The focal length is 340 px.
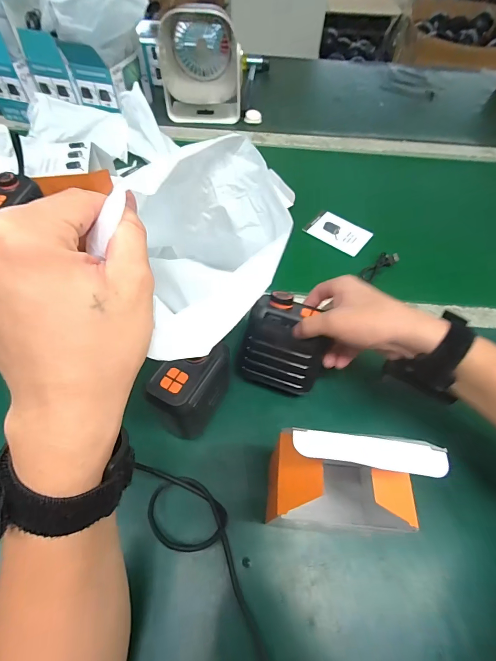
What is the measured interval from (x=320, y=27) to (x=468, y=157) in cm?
191.2

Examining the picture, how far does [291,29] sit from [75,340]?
262.1 centimetres

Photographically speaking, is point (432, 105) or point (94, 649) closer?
point (94, 649)

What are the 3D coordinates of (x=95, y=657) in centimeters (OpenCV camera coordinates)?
(-9.0, 19.2, 19.7)

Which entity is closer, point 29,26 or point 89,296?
point 89,296

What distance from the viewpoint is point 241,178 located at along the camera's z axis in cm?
16.9

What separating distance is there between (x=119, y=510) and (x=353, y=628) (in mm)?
233

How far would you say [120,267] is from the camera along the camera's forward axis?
14.7cm

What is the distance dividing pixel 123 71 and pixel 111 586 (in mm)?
827

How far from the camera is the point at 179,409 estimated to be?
300 mm

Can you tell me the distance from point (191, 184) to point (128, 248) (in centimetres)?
6.0

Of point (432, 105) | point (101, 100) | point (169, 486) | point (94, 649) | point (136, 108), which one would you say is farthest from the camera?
point (432, 105)

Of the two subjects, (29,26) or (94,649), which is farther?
(29,26)

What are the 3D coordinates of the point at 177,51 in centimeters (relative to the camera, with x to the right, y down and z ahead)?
(-15.0, -59.5, 71.6)

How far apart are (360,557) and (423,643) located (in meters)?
0.074

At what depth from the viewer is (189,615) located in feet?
0.966

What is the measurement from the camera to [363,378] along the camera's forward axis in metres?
0.395

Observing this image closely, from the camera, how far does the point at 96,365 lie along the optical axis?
0.140 metres

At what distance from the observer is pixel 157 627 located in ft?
0.939

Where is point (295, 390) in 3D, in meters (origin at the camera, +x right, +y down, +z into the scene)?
(0.053, 0.067, 0.375)

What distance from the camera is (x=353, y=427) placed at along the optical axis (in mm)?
399

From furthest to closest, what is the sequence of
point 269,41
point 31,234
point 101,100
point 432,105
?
point 269,41 > point 432,105 > point 101,100 > point 31,234

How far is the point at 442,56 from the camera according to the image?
154.4 cm
